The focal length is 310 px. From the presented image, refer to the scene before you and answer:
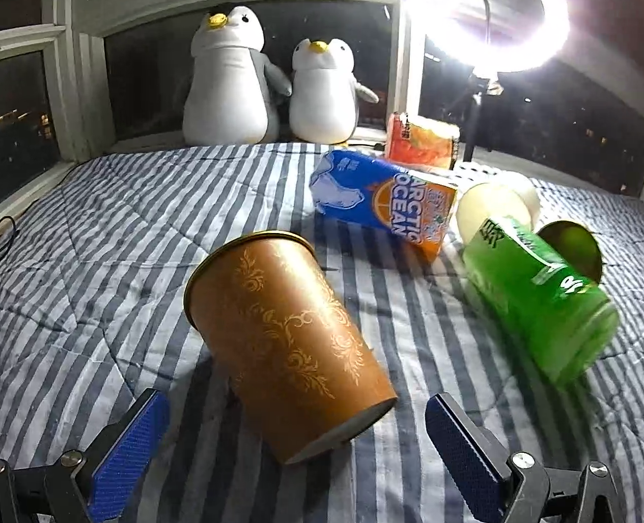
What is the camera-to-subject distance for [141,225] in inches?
11.44

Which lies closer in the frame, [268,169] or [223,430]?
[223,430]

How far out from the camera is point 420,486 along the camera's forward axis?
4.33 inches

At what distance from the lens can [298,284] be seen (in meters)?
0.124

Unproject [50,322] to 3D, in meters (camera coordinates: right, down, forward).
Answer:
(-0.209, 0.040, 0.171)

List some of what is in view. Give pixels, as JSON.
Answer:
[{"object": "ring light", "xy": [487, 9]}]

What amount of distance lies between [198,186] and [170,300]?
0.212m

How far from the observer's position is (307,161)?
1.469 feet

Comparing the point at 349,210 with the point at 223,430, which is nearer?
the point at 223,430

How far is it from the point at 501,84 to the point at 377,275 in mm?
535

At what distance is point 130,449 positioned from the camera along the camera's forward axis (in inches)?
2.74

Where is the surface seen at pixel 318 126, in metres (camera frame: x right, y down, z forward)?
(-0.003, -0.241, 0.522)

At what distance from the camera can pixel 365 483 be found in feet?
0.367

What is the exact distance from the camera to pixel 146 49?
20.20 inches

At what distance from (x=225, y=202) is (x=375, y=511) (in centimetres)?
31.4

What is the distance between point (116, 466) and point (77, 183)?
553 mm

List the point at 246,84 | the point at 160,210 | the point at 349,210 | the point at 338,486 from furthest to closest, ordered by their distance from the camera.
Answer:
the point at 246,84 → the point at 160,210 → the point at 349,210 → the point at 338,486

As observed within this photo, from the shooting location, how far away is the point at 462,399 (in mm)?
149
